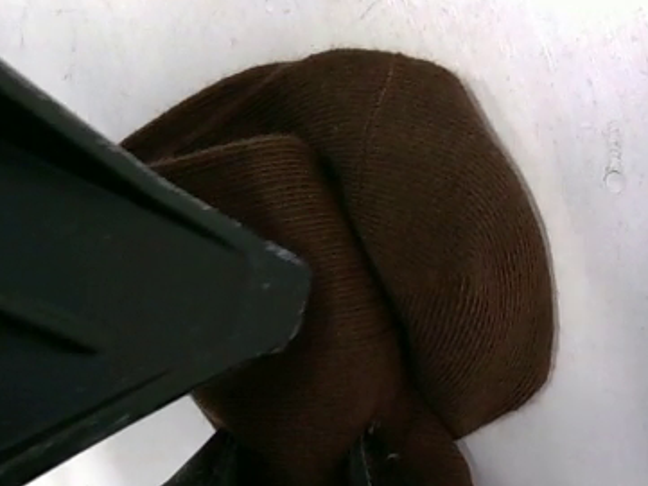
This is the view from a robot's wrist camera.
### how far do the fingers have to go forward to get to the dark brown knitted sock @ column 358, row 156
2.1 centimetres

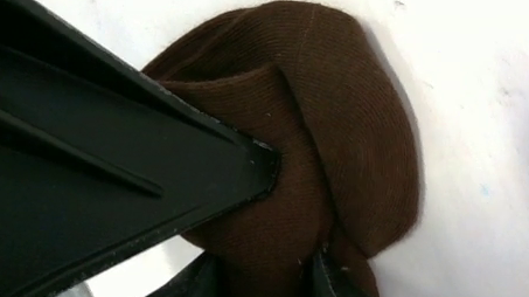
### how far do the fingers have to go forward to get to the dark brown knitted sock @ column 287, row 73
2.1 centimetres

